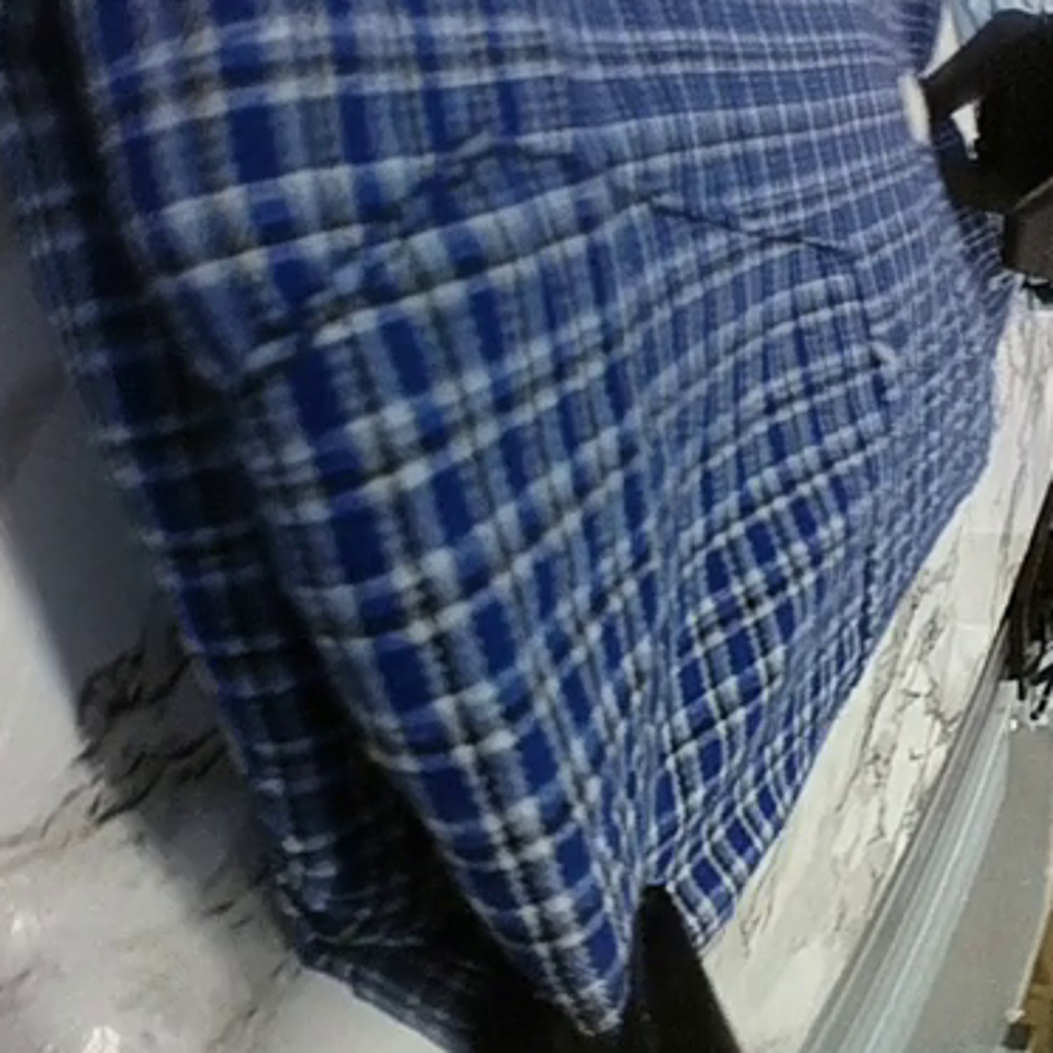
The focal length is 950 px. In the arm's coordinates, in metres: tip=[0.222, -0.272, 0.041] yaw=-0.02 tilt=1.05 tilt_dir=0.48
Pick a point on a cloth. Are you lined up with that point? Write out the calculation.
Cloth: at (526, 306)
Spot straight below the gripper: (378, 849)
Offset right in the image ≈ -0.019 m, after correcting for the viewing angle (in raw pixels, the point is right of the landing spot)
Offset up in the image ≈ 0.063 m
Image right, in the arm's axes = (cos(yaw), sin(yaw)) = (cos(-0.02), sin(-0.02)) = (1.000, -0.020)
Image up, in the arm's axes = (-sin(yaw), cos(yaw)) = (0.020, 1.000)
Move = offset right × image right + offset up × image up = -0.019 × (1.000, -0.020) + 0.063 × (0.020, 1.000) = (-0.018, 0.063) m
New position = tip + move = (0.222, -0.272) + (-0.018, 0.063) = (0.204, -0.209) m
Distance to move = √((-0.018)² + 0.063²) = 0.066 m
Lined up (within 0.02 m)? 0.066 ≥ 0.02, so no
